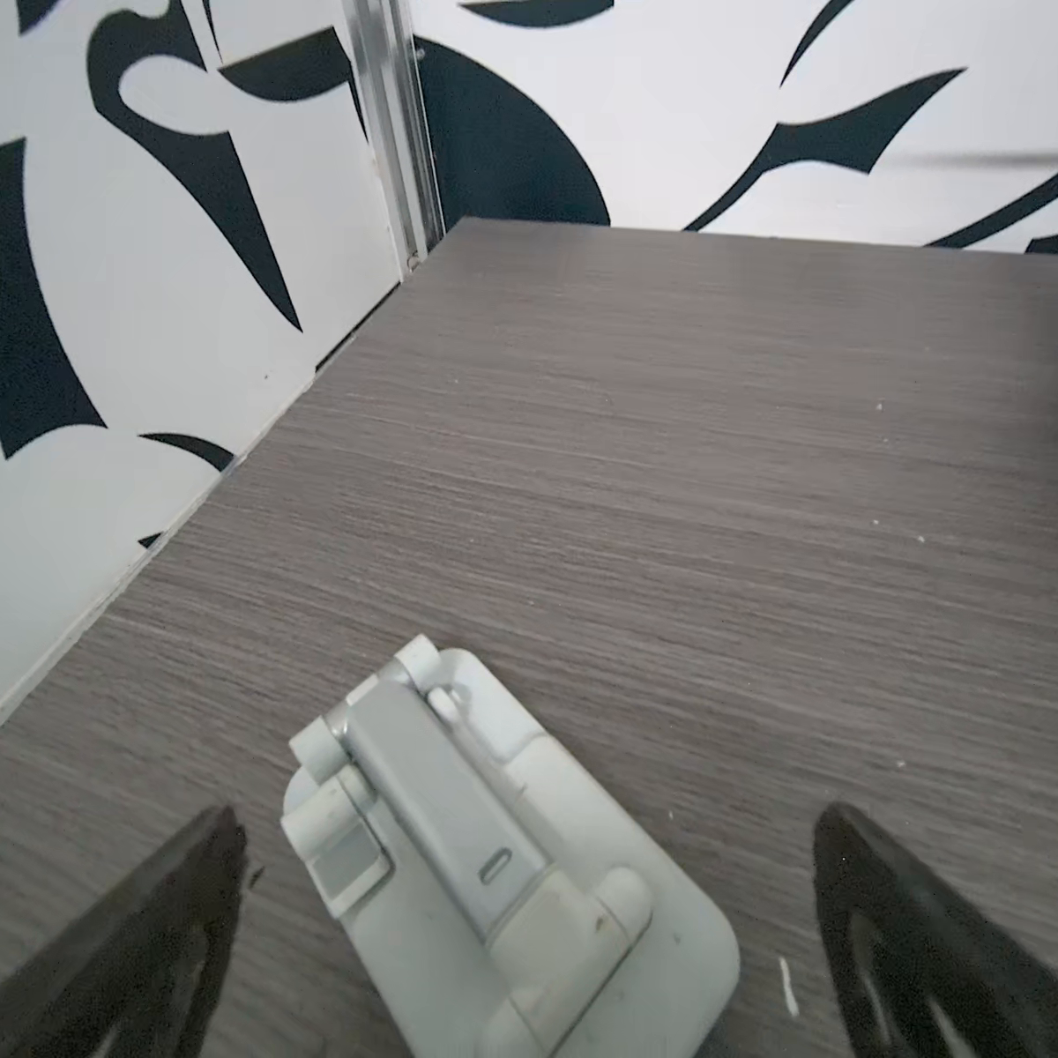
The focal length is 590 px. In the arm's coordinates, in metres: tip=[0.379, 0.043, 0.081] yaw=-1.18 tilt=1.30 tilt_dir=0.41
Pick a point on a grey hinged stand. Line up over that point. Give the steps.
Grey hinged stand: pixel (478, 853)
Where the gripper would land: (533, 934)
Gap right in the image ≈ -0.012 m
Gap up in the image ≈ 0.015 m
Image right, in the arm's axes = (cos(yaw), sin(yaw)) = (cos(-1.18), sin(-1.18)) = (0.381, -0.925)
Image up, in the arm's axes = (-sin(yaw), cos(yaw)) = (0.925, 0.381)
Move = gap right * image right + gap up * image up = -0.012 * (0.381, -0.925) + 0.015 * (0.925, 0.381) = (0.009, 0.017) m
Goal = tip + move = (0.379, 0.043) + (0.009, 0.017) = (0.388, 0.060) m
Distance to move = sqrt(0.009^2 + 0.017^2) = 0.019 m
Lined up before the move (within 0.02 m)? 0.019 < 0.02, so yes
